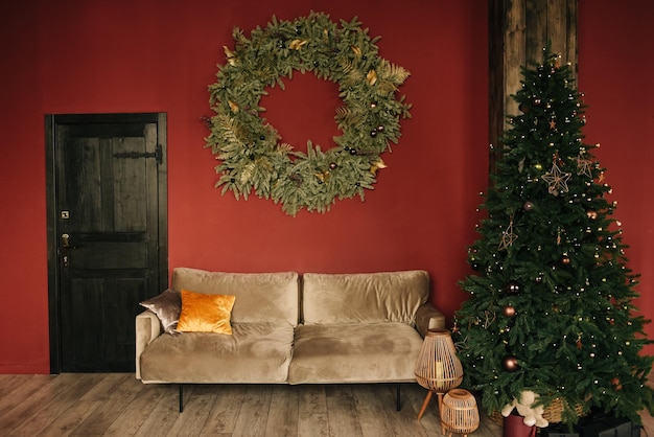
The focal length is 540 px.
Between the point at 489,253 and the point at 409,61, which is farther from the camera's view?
the point at 409,61

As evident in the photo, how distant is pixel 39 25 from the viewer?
4395 mm

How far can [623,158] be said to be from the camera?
431cm

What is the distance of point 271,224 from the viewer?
4.45 m

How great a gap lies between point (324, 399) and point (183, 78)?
2.76 metres

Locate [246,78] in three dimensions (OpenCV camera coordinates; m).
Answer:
(-0.66, -1.13, 4.35)

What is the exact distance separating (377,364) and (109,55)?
3256 millimetres

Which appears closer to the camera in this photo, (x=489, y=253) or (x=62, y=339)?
(x=489, y=253)

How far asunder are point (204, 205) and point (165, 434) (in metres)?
1.87

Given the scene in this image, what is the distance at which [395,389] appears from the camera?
3928mm

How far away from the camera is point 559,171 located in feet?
10.2

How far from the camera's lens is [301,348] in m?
3.62

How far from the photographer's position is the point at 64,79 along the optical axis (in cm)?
442

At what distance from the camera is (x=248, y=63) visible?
14.2 ft

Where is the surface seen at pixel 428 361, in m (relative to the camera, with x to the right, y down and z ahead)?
(0.62, 0.86, 3.26)

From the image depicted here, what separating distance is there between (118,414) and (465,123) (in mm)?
3362

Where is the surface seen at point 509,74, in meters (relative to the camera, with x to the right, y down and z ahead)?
(1.29, -1.02, 3.79)

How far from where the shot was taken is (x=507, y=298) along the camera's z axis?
3066mm

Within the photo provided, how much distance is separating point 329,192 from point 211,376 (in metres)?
1.69

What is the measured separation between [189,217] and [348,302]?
1.50 metres
